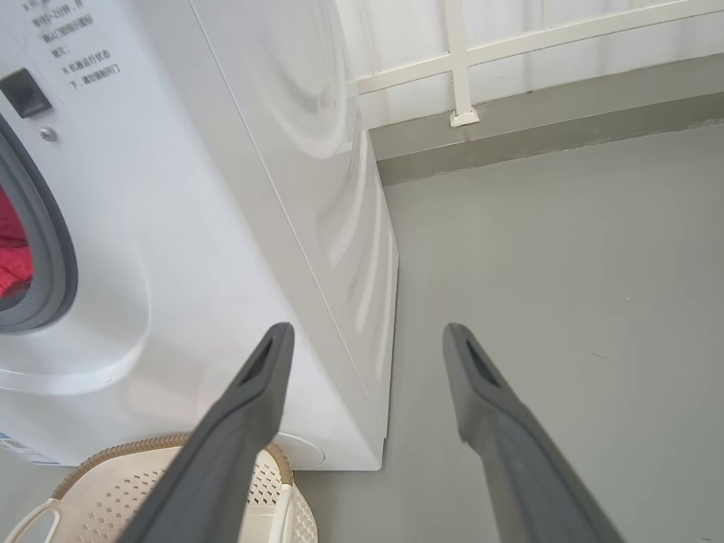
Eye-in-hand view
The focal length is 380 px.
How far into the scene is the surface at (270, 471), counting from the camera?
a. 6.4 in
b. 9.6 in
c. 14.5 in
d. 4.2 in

c.

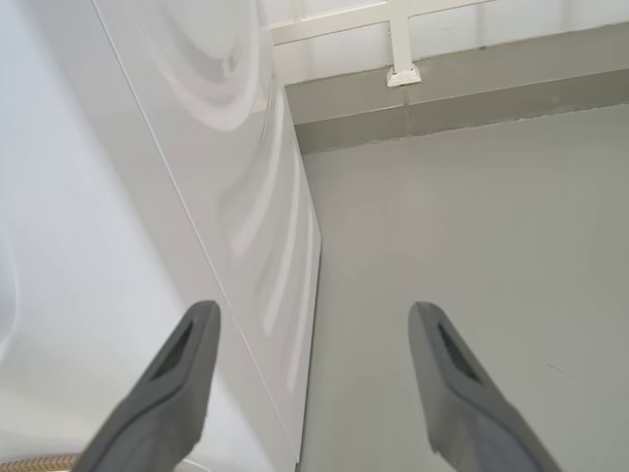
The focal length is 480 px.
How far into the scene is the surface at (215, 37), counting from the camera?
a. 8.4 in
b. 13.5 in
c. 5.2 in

b.

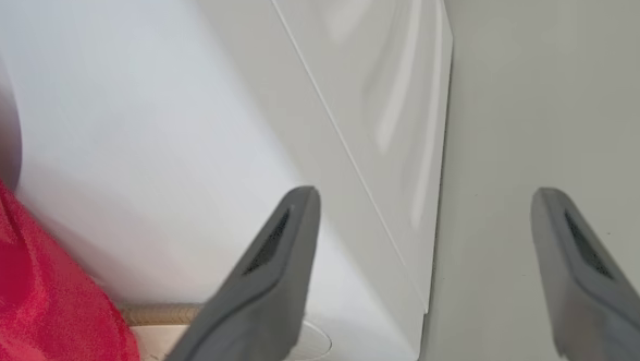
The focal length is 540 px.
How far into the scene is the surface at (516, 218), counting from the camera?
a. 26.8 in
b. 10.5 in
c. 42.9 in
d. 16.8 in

d.

